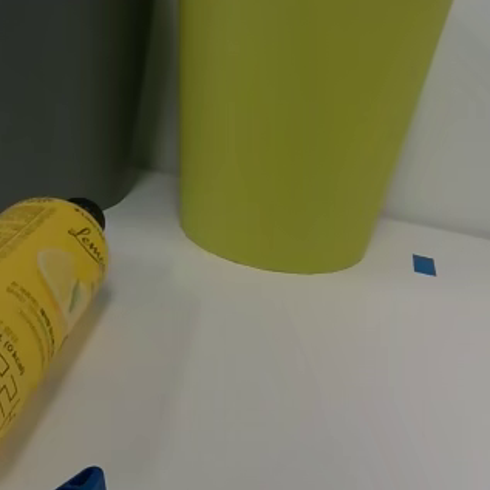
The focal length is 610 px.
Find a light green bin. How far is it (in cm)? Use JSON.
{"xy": [302, 70], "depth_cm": 37.2}
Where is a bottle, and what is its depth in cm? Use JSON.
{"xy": [23, 282], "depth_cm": 25.5}
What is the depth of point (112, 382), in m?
0.301
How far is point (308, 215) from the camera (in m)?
0.428
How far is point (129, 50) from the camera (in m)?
0.437
